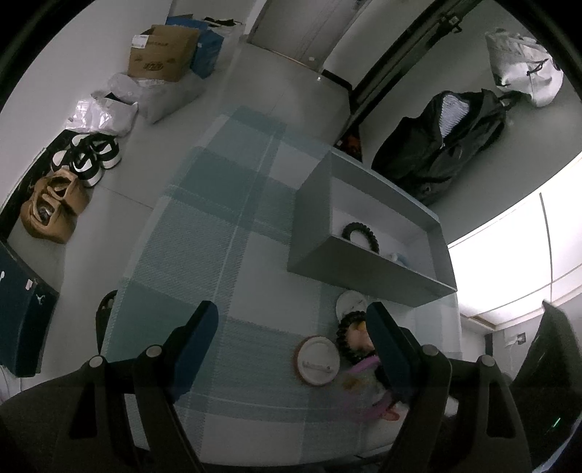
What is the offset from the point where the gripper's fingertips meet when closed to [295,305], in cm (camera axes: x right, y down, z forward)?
(0.4, 1.1, 4.5)

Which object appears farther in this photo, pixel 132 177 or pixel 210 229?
pixel 132 177

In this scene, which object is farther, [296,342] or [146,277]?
[296,342]

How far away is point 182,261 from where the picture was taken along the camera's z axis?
0.15 metres

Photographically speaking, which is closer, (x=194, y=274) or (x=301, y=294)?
(x=194, y=274)

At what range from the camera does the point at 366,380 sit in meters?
0.14

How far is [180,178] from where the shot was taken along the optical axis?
173 millimetres

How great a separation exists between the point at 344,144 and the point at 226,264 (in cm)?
110.9

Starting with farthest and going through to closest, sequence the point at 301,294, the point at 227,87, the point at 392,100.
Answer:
the point at 227,87
the point at 392,100
the point at 301,294

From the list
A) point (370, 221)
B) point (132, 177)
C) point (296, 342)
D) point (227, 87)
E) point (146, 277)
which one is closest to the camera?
point (146, 277)

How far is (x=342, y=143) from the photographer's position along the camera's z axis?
1.05 metres

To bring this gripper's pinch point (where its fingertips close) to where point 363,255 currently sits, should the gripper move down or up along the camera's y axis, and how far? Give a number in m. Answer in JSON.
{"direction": "up", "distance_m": 0.029}

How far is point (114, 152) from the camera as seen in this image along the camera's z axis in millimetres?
494

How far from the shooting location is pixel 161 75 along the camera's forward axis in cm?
59.2

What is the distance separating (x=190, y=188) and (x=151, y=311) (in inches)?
4.18

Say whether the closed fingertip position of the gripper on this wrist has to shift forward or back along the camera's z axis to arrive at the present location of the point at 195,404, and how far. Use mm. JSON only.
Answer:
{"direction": "back", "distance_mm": 22}

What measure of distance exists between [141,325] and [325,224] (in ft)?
0.46

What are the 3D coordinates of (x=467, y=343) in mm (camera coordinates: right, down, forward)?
(1192, 644, 1058)

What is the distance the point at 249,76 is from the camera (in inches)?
44.82

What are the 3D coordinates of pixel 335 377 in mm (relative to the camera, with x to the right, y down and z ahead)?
(37, 107, 161)

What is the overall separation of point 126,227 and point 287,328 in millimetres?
584

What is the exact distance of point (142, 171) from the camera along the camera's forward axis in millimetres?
586

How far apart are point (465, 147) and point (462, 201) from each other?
0.469 feet

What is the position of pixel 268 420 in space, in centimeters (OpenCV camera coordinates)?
(-1.6, 12.1, 12.3)

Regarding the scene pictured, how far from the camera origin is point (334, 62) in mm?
1638

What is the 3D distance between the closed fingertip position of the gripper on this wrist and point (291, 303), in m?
0.04

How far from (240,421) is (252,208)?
0.17 metres
